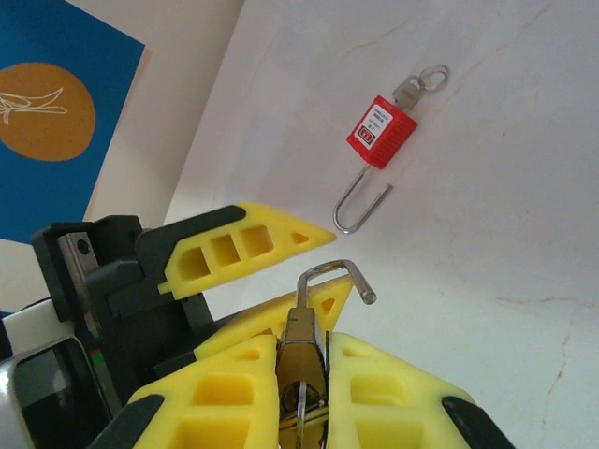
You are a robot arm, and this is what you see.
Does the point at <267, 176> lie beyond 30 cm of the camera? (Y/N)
Y
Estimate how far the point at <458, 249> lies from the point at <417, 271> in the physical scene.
Close to 3.1 cm.
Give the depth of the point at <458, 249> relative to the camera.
Around 22.6 cm.
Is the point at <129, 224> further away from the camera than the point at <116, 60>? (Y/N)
N
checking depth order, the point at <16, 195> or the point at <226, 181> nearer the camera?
The point at <226, 181> is the nearer one.
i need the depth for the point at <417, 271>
I'd estimate 24.4 cm.
